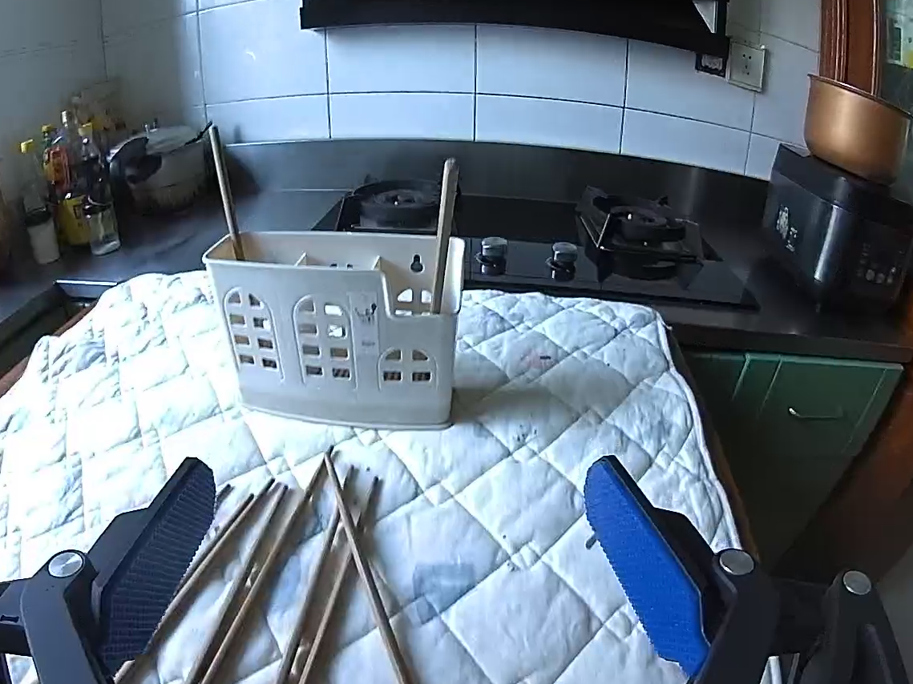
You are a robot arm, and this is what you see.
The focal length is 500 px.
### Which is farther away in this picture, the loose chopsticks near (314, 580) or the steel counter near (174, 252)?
steel counter

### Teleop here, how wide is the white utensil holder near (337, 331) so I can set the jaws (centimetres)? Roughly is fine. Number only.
18

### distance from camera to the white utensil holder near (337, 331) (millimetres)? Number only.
359

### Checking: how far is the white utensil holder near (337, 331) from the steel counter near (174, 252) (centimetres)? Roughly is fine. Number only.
60

